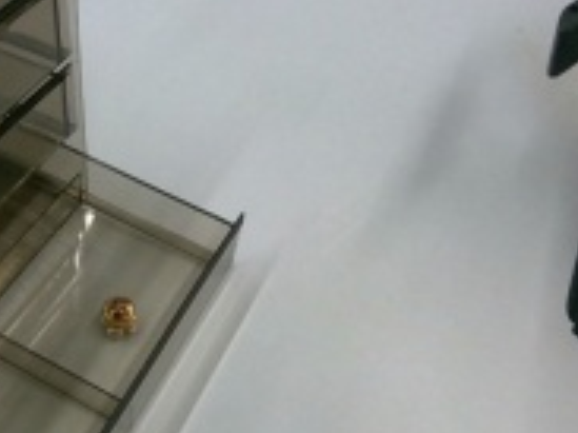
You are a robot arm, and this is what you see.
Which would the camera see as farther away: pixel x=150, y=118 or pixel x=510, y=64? pixel x=510, y=64
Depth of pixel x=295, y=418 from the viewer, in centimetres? 23 centimeters
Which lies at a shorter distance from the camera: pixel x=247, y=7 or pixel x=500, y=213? pixel x=500, y=213
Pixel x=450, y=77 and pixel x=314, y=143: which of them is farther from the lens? pixel x=450, y=77
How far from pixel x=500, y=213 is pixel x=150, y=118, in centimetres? 16 centimeters
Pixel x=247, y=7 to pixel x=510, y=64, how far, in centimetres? 15 centimeters
